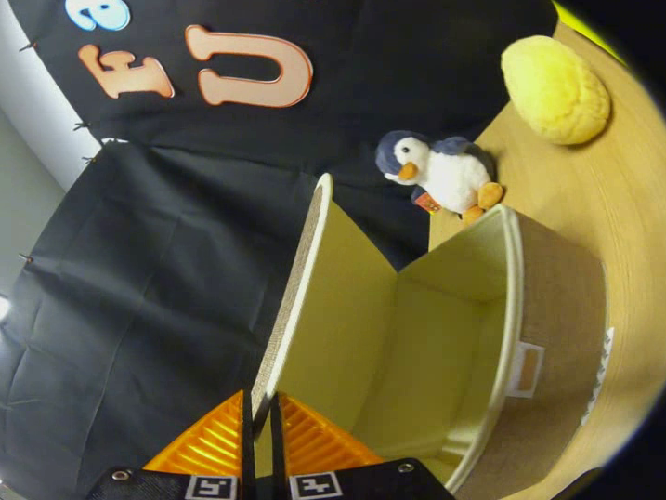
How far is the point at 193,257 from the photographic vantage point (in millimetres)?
1017

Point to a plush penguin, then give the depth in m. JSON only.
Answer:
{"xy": [439, 171], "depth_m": 0.496}

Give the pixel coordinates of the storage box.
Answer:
[444,329]

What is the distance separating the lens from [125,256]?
100.3 cm

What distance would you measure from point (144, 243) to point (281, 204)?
0.575m

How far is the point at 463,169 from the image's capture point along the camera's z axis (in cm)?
47.9

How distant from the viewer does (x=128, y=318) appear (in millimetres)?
896

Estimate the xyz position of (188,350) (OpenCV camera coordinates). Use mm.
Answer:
(-463, 384, 868)

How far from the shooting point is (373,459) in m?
0.080

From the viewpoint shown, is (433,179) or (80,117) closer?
(433,179)

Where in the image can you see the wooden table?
[639, 200]

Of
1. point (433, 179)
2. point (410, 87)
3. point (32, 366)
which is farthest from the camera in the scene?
point (32, 366)

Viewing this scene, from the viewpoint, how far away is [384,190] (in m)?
1.046

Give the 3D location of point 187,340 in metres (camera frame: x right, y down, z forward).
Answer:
(-0.472, 0.348, 0.884)

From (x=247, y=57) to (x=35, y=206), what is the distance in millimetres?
2436

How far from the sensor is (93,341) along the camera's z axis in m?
0.838

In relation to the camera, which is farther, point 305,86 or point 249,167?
point 249,167

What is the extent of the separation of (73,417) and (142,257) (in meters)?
0.836

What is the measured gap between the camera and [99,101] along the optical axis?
2.718 feet

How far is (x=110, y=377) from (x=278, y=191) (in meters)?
1.029
